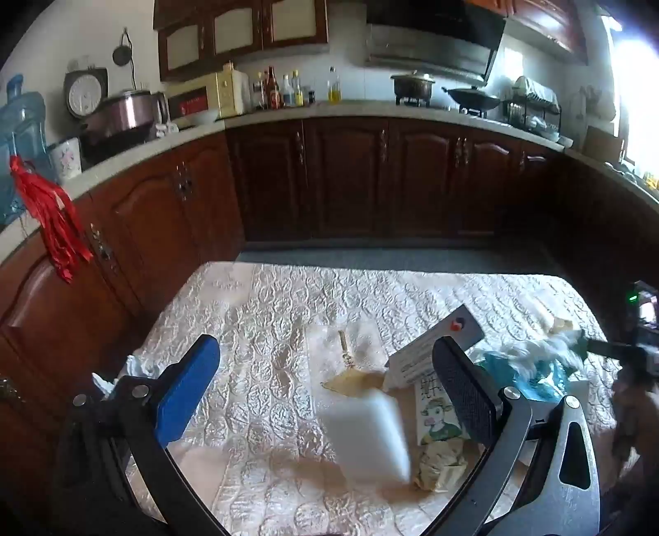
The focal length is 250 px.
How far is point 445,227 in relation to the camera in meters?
1.327

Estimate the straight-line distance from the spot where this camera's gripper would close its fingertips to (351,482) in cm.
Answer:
14.6

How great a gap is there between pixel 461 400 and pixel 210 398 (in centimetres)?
25.6

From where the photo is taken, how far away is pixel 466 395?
0.073 meters

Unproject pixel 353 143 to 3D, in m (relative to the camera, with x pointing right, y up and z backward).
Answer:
(0.126, 0.588, -1.082)

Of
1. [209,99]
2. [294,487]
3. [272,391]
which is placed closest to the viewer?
[294,487]

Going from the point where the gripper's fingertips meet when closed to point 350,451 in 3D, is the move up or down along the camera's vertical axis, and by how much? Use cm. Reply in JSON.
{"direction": "down", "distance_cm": 12.4}

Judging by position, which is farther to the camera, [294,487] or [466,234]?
[466,234]

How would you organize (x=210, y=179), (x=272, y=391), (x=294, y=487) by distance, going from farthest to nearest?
(x=210, y=179) → (x=272, y=391) → (x=294, y=487)

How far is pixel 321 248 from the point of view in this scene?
4.610 ft

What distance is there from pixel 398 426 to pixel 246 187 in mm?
1279

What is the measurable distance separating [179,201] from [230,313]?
62.7 cm

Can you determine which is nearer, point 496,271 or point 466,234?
point 496,271

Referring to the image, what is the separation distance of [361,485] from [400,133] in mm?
1242

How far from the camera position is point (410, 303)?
1.027 ft

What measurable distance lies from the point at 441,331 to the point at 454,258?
1.128 metres

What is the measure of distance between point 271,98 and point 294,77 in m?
0.196

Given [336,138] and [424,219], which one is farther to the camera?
[424,219]

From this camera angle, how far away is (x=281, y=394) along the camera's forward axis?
237 millimetres

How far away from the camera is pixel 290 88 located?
119.2 cm

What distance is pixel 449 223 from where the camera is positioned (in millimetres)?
1307

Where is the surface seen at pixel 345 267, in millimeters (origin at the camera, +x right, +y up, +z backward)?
(92, 12, -1244)

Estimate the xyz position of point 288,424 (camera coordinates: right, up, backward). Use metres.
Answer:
(-0.036, -0.148, -0.209)

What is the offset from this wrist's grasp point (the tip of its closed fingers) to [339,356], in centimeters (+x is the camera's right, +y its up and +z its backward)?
(1.5, -6.0, -13.9)

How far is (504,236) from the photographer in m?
1.297

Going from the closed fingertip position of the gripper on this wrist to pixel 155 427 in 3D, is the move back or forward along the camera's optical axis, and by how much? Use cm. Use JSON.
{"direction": "back", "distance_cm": 8.1}

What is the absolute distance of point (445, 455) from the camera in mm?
158
